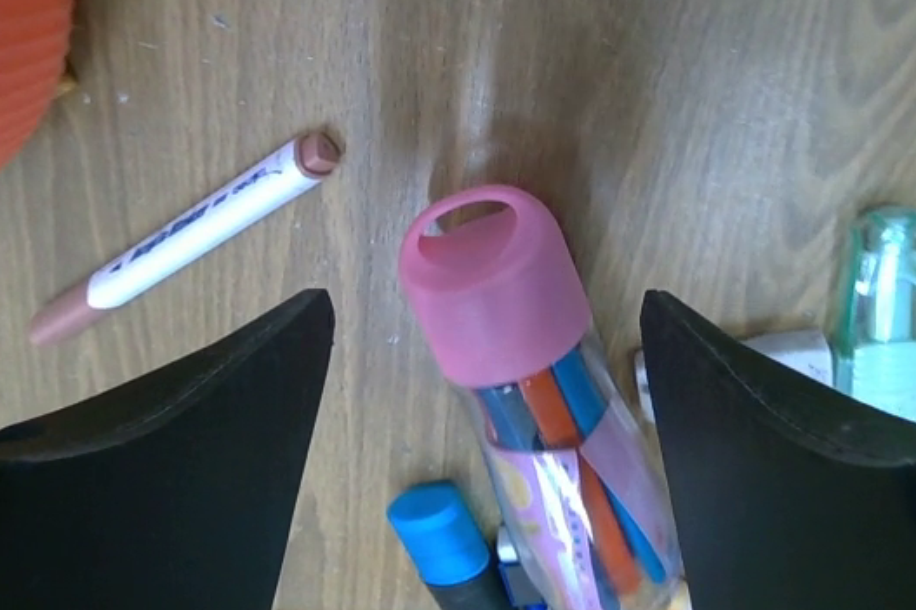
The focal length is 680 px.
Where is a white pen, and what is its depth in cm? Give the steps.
Pixel: (197, 237)
Opposite edges: (170, 221), (195, 259)
Apparent span = sqrt((195 - 170)^2 + (259 - 221)^2) = 45 px
True span ≈ 1.3 cm
Depth = focal length * true span / apparent span = 680 * 1.3 / 45 = 19.6 cm
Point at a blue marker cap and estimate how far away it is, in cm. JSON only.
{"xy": [440, 530], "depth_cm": 22.7}
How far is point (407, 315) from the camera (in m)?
0.209
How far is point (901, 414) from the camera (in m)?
0.191
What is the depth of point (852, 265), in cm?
18.1
